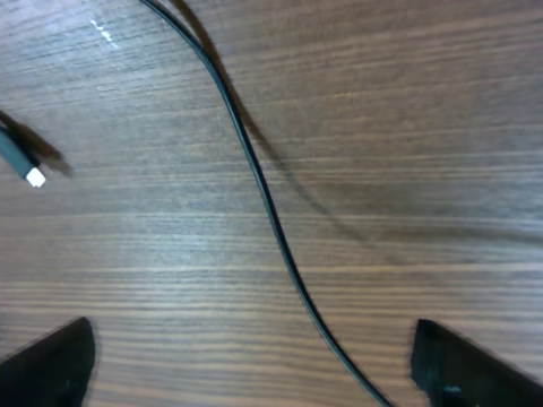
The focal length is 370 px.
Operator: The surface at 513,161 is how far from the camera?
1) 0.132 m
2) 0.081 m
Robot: 1)
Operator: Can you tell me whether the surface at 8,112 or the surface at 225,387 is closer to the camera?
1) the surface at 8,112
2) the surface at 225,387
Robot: 1)
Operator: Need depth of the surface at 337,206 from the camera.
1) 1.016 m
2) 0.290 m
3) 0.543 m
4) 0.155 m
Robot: 4)
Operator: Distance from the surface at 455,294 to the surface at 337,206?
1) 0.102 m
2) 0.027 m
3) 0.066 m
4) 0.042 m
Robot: 3)
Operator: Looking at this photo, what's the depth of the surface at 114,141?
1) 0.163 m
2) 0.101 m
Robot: 1)
